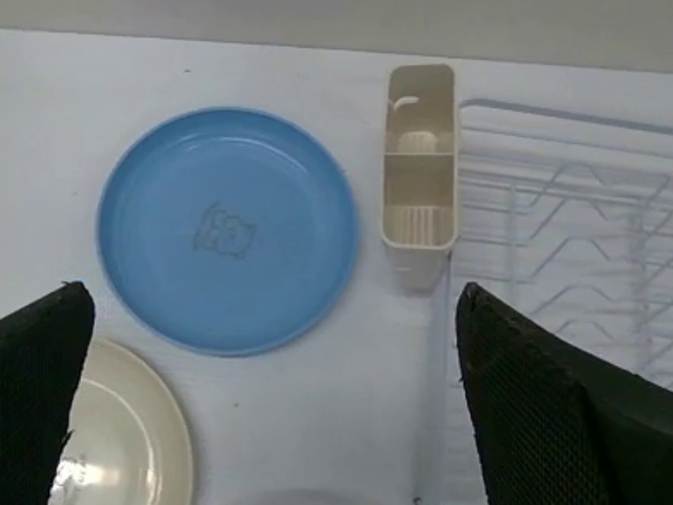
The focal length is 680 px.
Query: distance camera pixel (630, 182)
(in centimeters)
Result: 60 cm.
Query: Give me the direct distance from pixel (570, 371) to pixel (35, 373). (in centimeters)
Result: 9 cm.
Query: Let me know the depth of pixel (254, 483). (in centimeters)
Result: 48 cm.
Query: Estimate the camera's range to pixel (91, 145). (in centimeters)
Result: 53 cm.
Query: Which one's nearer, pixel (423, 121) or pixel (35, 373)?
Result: Pixel (35, 373).
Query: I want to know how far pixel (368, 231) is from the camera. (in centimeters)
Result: 55 cm.
